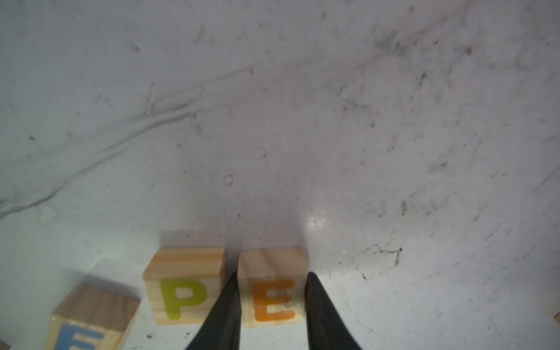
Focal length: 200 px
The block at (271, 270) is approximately 2.8 centimetres in width.
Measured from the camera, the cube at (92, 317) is 8.8 centimetres away.
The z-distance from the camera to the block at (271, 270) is 8.4 centimetres.
